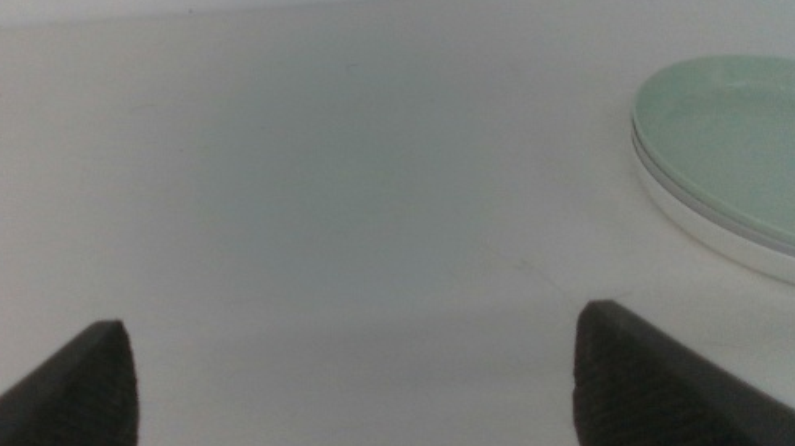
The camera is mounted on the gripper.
Side of the mint green bowl located at (744, 118) with respect to the end effector: left or right?
(A) right
(B) left
(A) right
